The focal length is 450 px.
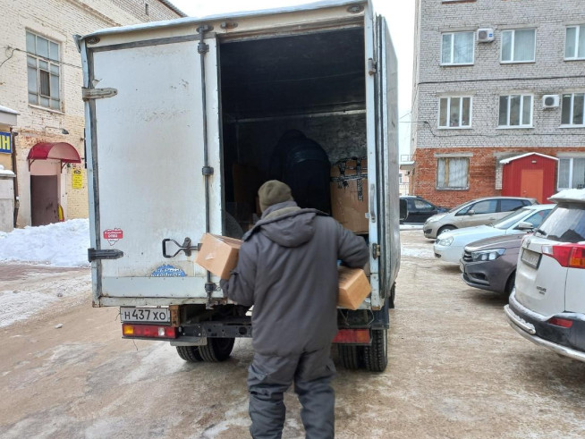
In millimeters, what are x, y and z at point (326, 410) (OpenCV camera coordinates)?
(206, 1141, 2669)

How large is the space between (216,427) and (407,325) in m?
3.22

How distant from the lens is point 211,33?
3402mm

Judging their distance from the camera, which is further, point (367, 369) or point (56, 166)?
point (56, 166)

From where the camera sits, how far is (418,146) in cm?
2345

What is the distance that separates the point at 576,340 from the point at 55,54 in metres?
18.7

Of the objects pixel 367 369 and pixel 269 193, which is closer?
pixel 269 193

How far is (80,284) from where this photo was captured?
28.4 feet

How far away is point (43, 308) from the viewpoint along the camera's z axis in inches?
279

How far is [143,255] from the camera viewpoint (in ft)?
11.6

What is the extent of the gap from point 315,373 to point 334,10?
8.15 ft

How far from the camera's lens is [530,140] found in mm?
22577

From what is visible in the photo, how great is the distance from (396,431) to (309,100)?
4897mm

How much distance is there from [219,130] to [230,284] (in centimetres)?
131

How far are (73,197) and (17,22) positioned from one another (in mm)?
6212

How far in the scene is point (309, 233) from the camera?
2587 millimetres

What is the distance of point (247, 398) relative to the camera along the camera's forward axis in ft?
12.1

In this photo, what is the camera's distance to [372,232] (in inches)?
131

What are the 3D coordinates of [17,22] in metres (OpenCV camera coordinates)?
(-9.09, -6.50, 14.88)

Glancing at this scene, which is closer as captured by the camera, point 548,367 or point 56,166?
point 548,367

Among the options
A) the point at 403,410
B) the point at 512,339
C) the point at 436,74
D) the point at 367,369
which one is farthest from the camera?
the point at 436,74

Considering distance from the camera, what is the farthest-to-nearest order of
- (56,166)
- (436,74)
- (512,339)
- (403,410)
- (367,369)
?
(436,74) > (56,166) > (512,339) > (367,369) > (403,410)

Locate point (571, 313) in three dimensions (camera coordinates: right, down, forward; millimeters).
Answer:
(2119, 714, 3384)
